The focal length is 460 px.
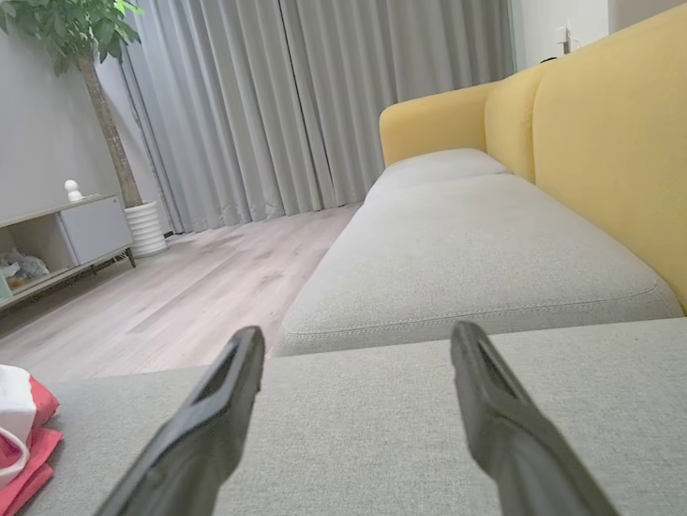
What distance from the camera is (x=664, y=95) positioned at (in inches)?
24.92

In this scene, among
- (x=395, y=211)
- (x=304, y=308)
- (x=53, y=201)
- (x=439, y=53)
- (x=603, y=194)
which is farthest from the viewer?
(x=439, y=53)

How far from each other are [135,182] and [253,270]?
1.60m

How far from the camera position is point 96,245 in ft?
9.16

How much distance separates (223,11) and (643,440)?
4055 millimetres

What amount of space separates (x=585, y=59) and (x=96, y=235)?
2.69 meters

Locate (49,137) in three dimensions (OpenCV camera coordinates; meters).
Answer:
(-1.883, -0.767, 3.045)

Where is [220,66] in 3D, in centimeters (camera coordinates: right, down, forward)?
(-95.3, -148.2, 376.1)

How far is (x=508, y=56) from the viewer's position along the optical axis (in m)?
3.44

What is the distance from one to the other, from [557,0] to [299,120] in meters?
2.09

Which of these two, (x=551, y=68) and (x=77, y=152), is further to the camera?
(x=77, y=152)

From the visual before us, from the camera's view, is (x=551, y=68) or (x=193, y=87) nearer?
(x=551, y=68)

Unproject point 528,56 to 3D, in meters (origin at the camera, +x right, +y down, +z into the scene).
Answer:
(1.122, -1.216, 2.900)

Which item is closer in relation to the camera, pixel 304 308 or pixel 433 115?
pixel 304 308

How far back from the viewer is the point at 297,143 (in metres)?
3.83

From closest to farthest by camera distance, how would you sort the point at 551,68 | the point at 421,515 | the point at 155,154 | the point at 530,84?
the point at 421,515 < the point at 551,68 < the point at 530,84 < the point at 155,154

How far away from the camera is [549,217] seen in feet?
2.92

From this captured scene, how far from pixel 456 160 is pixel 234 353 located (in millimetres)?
2145

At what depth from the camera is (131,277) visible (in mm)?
2847

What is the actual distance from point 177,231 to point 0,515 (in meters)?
4.10

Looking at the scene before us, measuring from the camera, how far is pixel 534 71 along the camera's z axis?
1615 millimetres

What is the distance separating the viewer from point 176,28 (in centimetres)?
373.5

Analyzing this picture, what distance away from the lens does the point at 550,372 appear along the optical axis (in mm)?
347
